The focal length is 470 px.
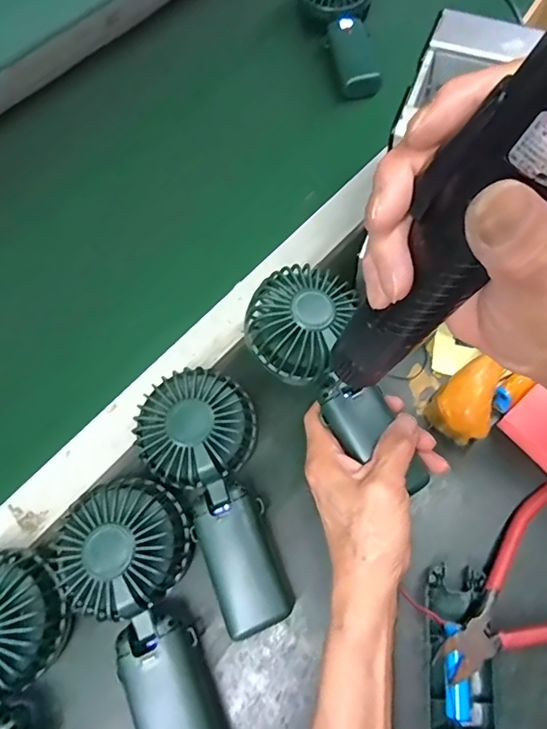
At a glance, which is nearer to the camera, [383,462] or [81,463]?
[383,462]

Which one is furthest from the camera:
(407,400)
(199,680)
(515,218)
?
(407,400)

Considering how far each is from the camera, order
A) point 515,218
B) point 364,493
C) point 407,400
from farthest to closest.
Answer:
point 407,400
point 364,493
point 515,218

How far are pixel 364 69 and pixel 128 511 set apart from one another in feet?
1.608

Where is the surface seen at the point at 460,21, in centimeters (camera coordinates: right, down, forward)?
(13.3, -24.4, 31.0)

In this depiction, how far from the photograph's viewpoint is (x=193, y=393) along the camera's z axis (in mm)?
350

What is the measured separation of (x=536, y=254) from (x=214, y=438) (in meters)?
0.256

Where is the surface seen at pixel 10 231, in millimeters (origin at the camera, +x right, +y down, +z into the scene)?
(-392, -204, 734)

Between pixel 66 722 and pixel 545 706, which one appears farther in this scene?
pixel 66 722

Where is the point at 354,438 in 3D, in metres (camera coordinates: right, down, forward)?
(0.056, 0.050, 0.325)

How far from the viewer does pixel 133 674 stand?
315 mm

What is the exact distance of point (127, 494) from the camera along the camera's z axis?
342 millimetres

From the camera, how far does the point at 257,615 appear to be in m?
0.323

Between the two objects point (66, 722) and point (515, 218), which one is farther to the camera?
point (66, 722)

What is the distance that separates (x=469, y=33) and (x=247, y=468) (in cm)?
35.9

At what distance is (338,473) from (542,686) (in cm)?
19.0

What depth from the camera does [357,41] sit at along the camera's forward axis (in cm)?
48.7

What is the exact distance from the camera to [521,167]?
0.125m

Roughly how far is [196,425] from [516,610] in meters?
0.256

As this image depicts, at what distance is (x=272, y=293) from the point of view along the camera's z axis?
33.8 centimetres

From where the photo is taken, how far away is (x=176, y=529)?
1.140 feet

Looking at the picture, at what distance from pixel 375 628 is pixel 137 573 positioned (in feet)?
0.496

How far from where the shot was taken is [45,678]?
1.121ft
